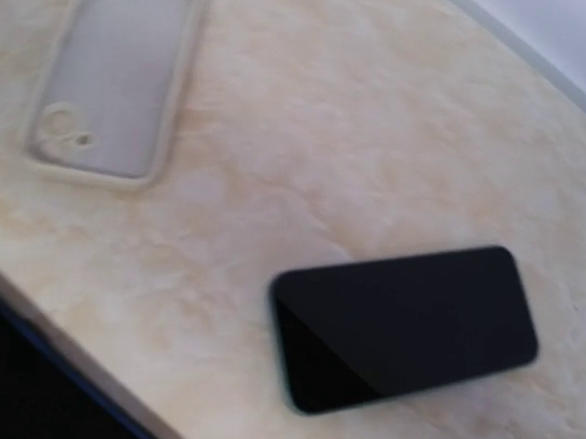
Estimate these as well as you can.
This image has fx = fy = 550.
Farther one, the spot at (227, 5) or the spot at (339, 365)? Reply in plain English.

The more distant is the spot at (227, 5).

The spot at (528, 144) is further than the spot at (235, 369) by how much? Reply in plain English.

The spot at (528, 144) sits 9.6 cm further back.

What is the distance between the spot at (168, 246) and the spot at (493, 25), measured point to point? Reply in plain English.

About 29.6 cm.

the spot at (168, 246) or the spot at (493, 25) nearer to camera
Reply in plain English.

That's the spot at (168, 246).

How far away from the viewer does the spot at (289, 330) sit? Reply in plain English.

About 25.7 cm from the camera.

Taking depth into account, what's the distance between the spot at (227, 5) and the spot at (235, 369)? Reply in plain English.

It comes to 22.6 cm.

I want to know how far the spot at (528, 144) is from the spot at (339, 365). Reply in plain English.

I'd say 20.4 cm.

